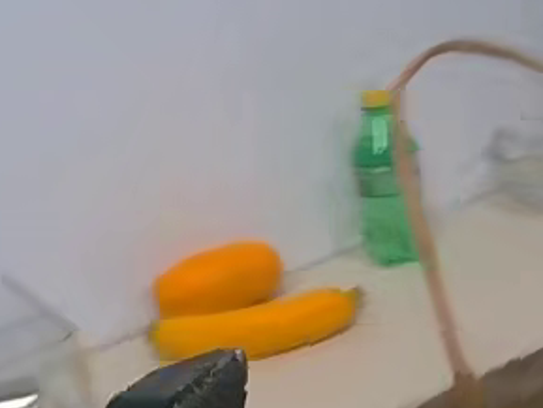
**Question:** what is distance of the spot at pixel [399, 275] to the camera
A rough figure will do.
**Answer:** 26 in.

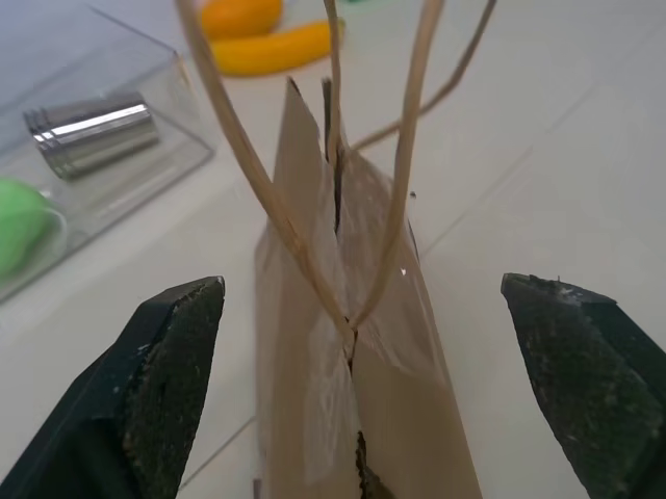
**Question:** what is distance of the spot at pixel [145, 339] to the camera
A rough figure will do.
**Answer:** 3 in.

